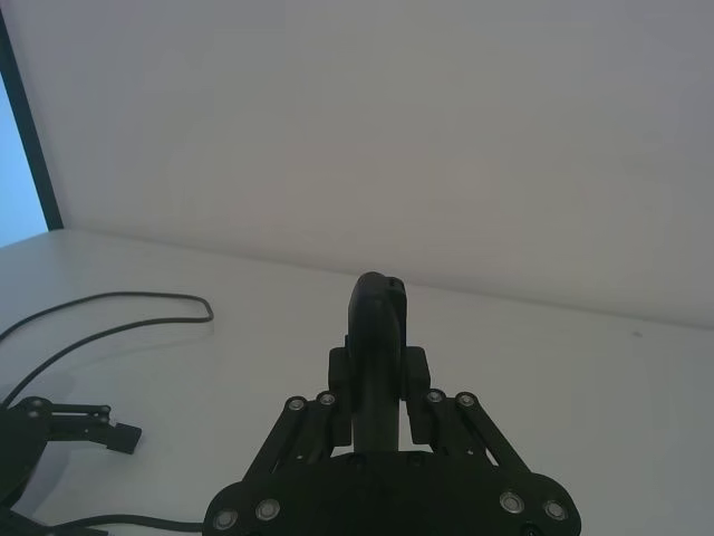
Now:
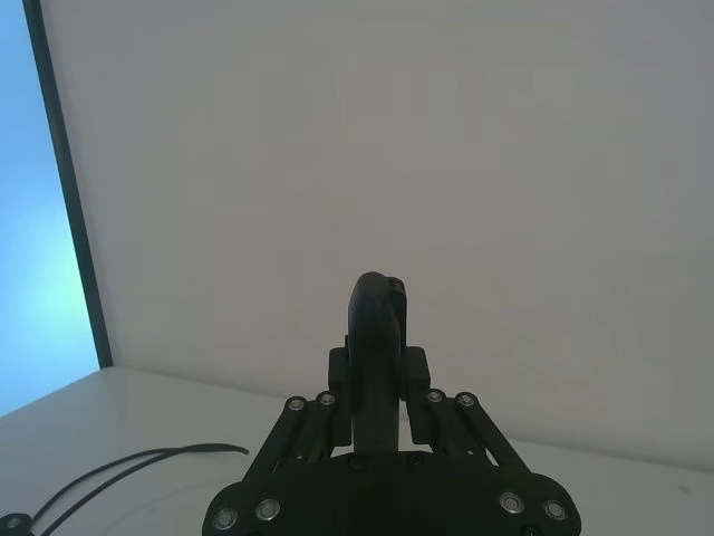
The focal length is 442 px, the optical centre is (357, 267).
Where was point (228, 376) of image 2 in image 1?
[191, 237]
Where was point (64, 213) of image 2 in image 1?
out of view
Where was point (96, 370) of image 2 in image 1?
[43, 231]
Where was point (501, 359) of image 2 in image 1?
[479, 215]
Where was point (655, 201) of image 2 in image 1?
[663, 38]
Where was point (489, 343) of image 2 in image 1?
[468, 198]
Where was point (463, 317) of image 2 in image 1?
[444, 170]
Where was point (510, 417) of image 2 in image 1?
[481, 275]
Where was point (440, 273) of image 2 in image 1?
[424, 119]
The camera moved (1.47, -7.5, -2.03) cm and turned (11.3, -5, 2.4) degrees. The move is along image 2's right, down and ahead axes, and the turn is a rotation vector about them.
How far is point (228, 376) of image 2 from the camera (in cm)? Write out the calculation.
Match in image 1: (191, 237)
Lens distortion: small
Corrected for the turn = (191, 237) rotated by (-11.3, 5, -2.4) degrees = (233, 330)
Parallax in y = 330 − 376 = -46 px
Pixels from centre = 330 − 267 = 63 px
Depth = (focal length × move down − pixels from centre × move ahead) / parallax = (442 × (-7.5) − 63 × (-2.03)) / (-46) = (-3315 − (-127.89)) / (-46) = -3187.11 / (-46) = 69.3 cm
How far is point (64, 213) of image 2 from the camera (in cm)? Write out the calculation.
Match in image 1: out of view, so can't triangulate
Depth ≈ 70.7 cm
